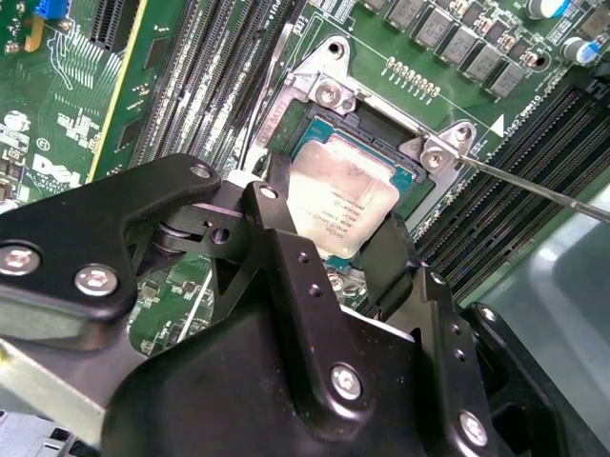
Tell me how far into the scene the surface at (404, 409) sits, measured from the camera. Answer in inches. 2.8 inches
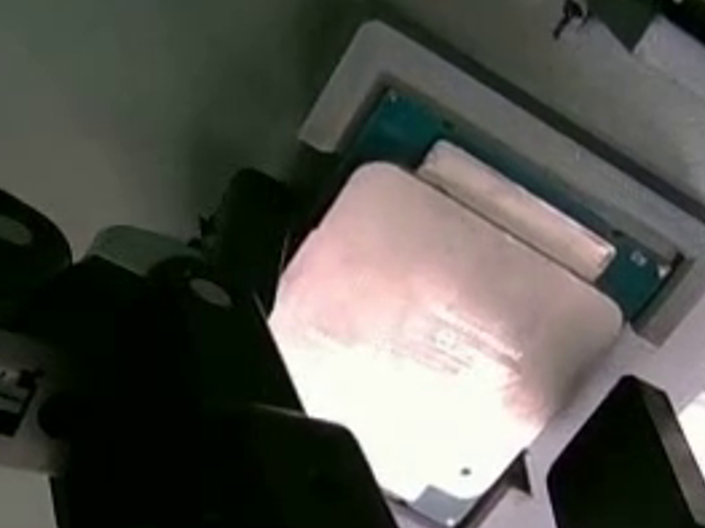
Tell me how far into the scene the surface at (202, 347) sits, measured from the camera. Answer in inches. 4.0 inches
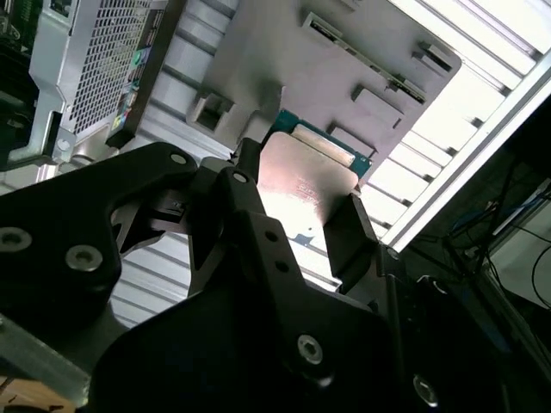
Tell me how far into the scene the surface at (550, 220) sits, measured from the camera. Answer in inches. 48.4 inches
